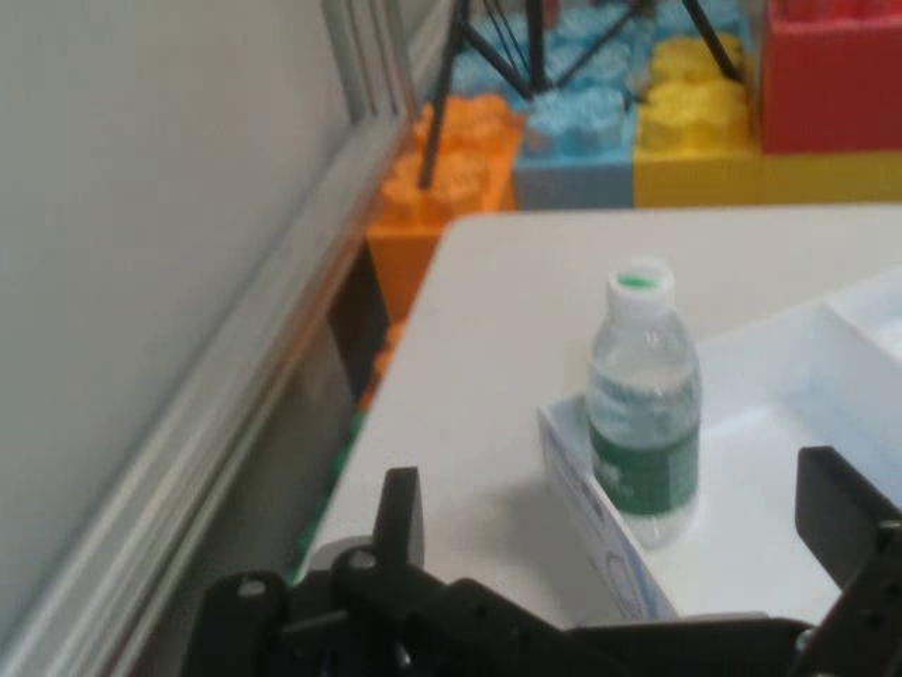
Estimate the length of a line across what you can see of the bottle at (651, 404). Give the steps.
Actual size ≈ 5.7 cm
Edge pixels: (587, 404), (701, 404)
Apparent size = 701 - 587 = 114 px
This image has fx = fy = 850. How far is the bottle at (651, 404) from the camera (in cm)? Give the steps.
Depth = focal length × actual size / apparent size = 850 × 5.7 / 114 = 42.5 cm
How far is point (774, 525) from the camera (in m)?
0.498
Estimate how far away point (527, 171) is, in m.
1.045
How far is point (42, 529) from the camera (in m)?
0.611
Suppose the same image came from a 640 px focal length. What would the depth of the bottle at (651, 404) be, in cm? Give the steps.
Depth = focal length × actual size / apparent size = 640 × 5.7 / 114 = 32.0 cm
